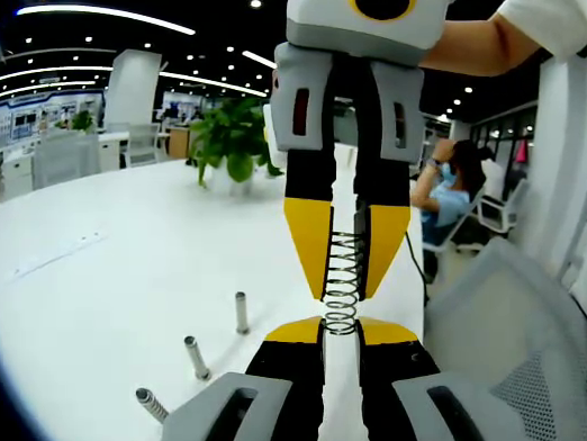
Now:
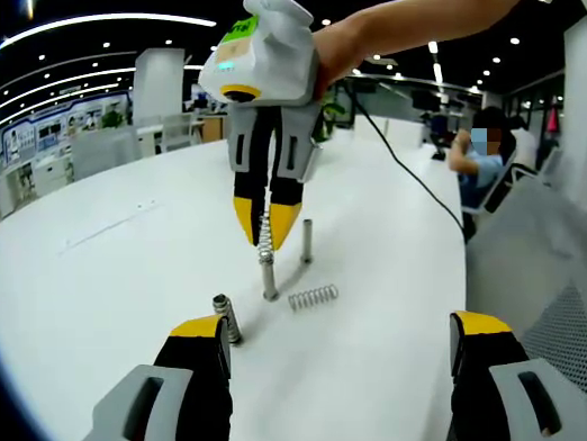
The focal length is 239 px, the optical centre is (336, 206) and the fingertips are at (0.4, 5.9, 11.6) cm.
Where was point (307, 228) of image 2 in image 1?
[241, 302]
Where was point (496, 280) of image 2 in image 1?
[456, 347]
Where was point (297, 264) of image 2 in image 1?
[234, 337]
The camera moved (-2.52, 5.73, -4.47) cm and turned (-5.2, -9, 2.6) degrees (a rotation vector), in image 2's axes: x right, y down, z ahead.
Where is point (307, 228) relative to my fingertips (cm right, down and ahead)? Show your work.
Match in image 1: (241, 302)
Lens distortion: too large to triangulate
Depth by eye: about 29.3 cm
Right of the camera = (x - centre x) * depth / focal length = (307 - 336) * 29.3 / 239 = -3.6 cm
Down from the camera = (y - centre y) * depth / focal length = (228 - 206) * 29.3 / 239 = 2.7 cm
Offset = (right, down, depth) - fingertips = (-3.6, 2.7, 29.3) - (0.4, 5.9, 11.6) = (-4.0, -3.2, 17.7) cm
Is that point where the fingertips would close? no
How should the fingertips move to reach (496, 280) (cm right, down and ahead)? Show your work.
Match in image 1: (456, 347)
Lens distortion: too large to triangulate
Depth by eye: about 26.4 cm
Right of the camera: about 21.9 cm
Down from the camera: about 10.2 cm
Offset = (right, down, depth) - fingertips = (21.9, 10.2, 26.4) - (0.4, 5.9, 11.6) = (21.5, 4.3, 14.8) cm
Is that point where the fingertips would close? no
